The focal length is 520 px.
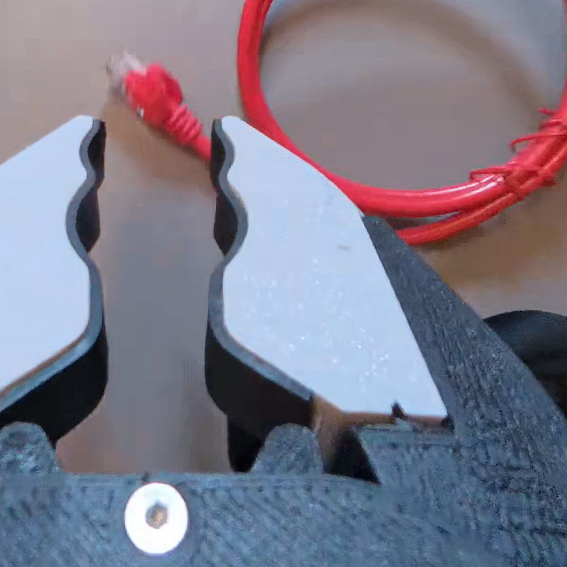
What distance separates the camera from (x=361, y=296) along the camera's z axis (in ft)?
0.281

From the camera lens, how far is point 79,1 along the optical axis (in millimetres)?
159

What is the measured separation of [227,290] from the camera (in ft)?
0.268

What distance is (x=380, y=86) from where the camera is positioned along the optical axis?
188 mm

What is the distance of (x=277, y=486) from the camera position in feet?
0.195
